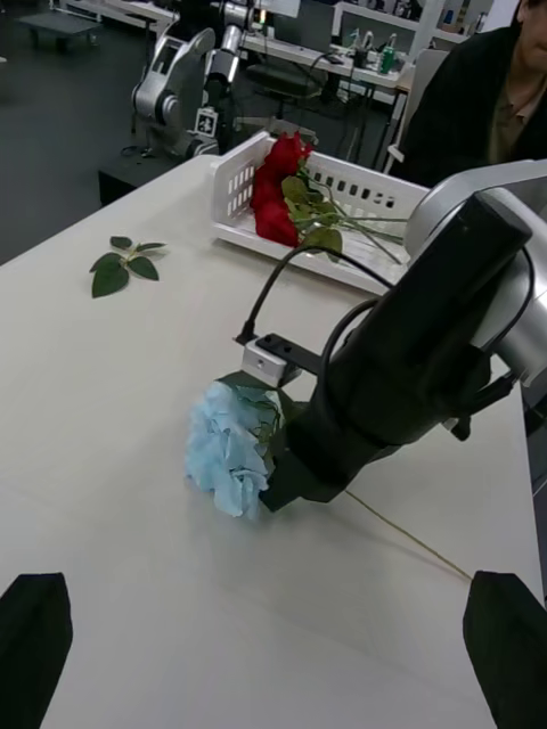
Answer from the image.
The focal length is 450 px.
Q: Depth reading at the point at (115,204)? Say it as you would aloud.
A: seventy-nine centimetres
Q: Depth reading at the point at (318,685)? Say it as you would aloud.
A: thirty-three centimetres
Q: Depth reading at the point at (177,213)? Say it as you would aloud.
A: eighty-one centimetres
